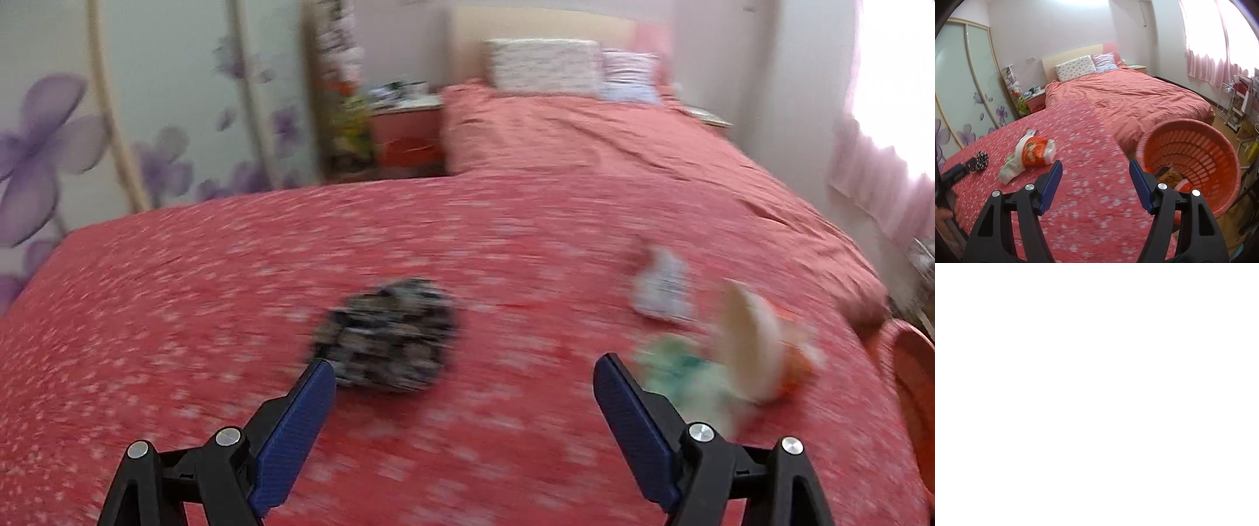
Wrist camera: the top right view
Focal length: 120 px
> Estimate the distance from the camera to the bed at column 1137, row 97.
1.009 metres
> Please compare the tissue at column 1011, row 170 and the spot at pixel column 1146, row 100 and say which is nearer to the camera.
the tissue at column 1011, row 170
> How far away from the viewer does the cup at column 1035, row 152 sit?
0.231 metres
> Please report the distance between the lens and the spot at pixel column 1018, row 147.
0.232 metres
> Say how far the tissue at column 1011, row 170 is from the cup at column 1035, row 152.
0.080 metres
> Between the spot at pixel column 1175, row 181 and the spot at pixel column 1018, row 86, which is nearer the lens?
the spot at pixel column 1175, row 181
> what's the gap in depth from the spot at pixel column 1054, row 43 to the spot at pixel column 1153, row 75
0.936 metres
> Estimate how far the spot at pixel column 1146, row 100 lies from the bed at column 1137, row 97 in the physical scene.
0.102 metres
